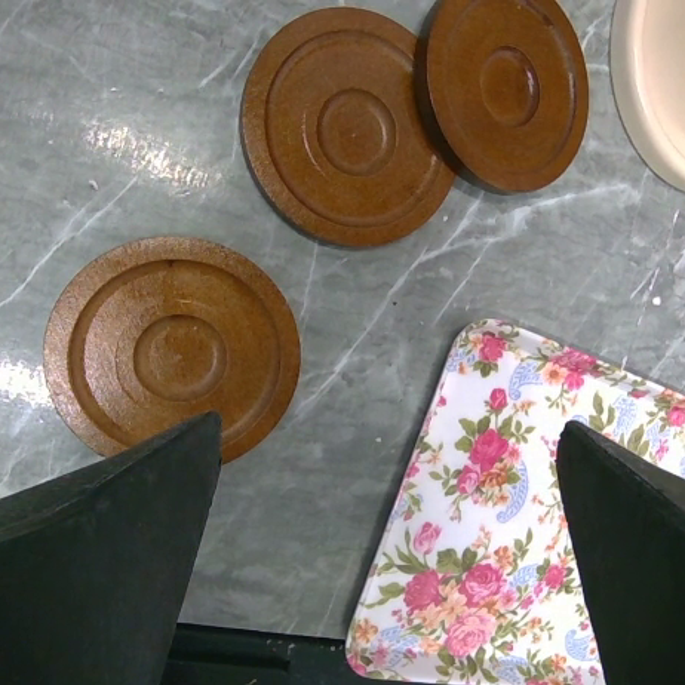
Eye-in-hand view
how far is the hand from the floral tray at [473, 596] at the finger tips
Measure in centimeters. Answer: 25.1
For this frame, decide whether the end effector is aligned with the brown saucer at [169, 329] to within 5 cm. Return a boolean. Answer: False
Compute the depth of the brown saucer at [169, 329] in camera coordinates. Measure in centimeters. Answer: 26.3
